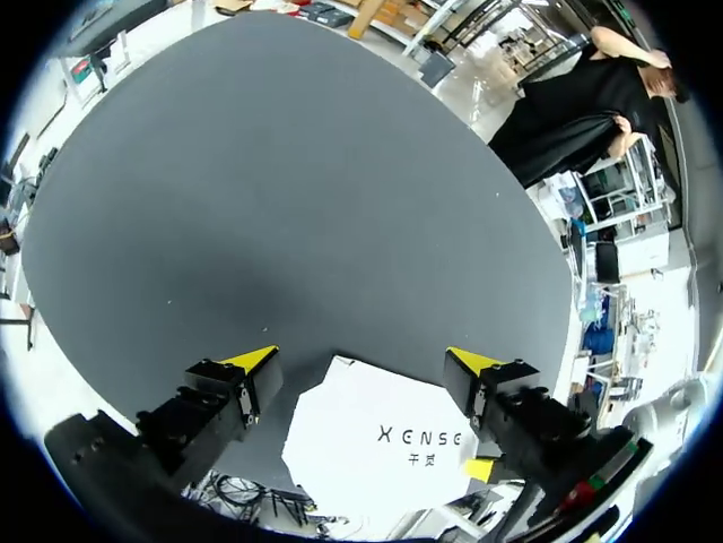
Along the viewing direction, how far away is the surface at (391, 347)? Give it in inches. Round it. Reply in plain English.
From where the picture was taken, the surface at (391, 347) is about 10 inches away.
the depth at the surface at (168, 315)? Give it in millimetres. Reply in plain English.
In camera coordinates, the surface at (168, 315) has a depth of 165 millimetres.
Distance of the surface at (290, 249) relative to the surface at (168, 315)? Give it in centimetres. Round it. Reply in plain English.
The surface at (168, 315) and the surface at (290, 249) are 14 centimetres apart.
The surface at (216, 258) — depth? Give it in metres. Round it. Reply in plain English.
Seen from the camera, the surface at (216, 258) lies at a depth of 0.19 metres.
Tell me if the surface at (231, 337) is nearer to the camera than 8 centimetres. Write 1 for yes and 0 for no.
0
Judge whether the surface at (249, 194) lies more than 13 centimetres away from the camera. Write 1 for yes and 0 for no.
1
